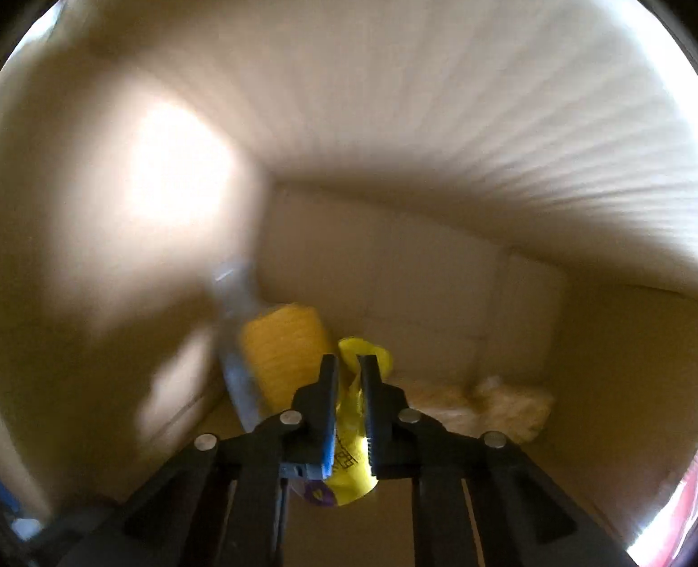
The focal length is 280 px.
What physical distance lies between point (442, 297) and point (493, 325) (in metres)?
0.052

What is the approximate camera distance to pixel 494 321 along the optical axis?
7.82 inches

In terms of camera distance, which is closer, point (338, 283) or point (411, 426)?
point (411, 426)

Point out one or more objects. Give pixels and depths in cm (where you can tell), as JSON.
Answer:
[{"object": "pale bag", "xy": [506, 407], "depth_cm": 18.2}, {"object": "cardboard box", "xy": [394, 267], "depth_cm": 19.6}, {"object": "yellow snack packet", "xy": [351, 472]}]

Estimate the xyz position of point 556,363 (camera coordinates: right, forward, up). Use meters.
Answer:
(0.190, 0.193, -0.071)

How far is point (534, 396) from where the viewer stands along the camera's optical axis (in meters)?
0.185

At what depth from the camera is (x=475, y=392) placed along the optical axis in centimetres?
19.7

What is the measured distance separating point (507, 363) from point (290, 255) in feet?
0.648

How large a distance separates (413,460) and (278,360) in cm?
9.4

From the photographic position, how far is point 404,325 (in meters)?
0.199

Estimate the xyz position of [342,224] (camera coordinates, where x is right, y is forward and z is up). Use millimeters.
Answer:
(-4, 193, 41)

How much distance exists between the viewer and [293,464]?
0.210ft

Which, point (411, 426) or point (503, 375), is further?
point (503, 375)

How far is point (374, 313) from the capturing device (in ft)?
0.651

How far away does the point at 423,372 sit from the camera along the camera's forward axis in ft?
0.663

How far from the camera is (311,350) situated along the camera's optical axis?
144 mm

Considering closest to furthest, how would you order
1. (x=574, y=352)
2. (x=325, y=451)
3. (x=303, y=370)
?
1. (x=325, y=451)
2. (x=303, y=370)
3. (x=574, y=352)

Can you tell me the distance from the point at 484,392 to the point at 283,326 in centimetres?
16.5
